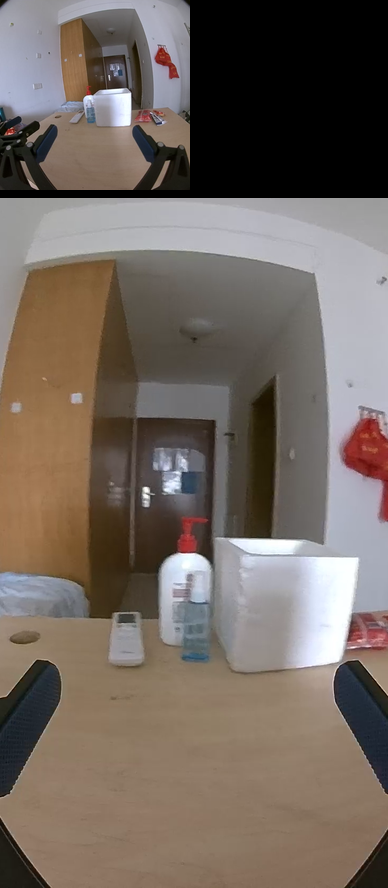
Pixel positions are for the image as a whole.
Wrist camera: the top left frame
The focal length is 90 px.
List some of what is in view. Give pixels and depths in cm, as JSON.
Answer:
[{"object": "white remote", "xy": [77, 116], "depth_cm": 54.6}, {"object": "white pump bottle", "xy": [88, 97], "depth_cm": 50.8}, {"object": "red soft packet", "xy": [143, 116], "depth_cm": 39.3}, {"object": "blue-and-white tube", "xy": [158, 120], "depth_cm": 35.7}, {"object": "small blue spray bottle", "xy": [90, 113], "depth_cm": 47.8}, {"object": "wooden table", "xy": [94, 153], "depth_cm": 24.8}]

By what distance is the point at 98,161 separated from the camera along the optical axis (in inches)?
8.22

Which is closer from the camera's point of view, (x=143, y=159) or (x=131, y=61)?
(x=143, y=159)

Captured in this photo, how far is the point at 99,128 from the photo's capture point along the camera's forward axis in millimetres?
414

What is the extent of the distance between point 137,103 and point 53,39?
3097 mm

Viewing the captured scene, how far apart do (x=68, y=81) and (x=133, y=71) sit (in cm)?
241.4

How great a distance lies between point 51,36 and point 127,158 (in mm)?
2154

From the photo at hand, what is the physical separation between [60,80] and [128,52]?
10.215ft

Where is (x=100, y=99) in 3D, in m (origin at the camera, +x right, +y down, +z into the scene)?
(0.022, 0.020, 0.394)

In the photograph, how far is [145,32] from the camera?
118.8cm

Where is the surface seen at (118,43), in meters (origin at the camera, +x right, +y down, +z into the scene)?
(1.026, -2.281, 3.367)

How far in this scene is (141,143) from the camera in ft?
0.242

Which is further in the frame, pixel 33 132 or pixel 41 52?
pixel 41 52

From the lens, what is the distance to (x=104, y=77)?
3.868 m

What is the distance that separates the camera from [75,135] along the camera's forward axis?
365mm

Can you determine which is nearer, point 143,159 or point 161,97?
point 143,159

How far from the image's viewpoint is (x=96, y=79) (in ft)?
8.163

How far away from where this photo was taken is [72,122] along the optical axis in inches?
19.30
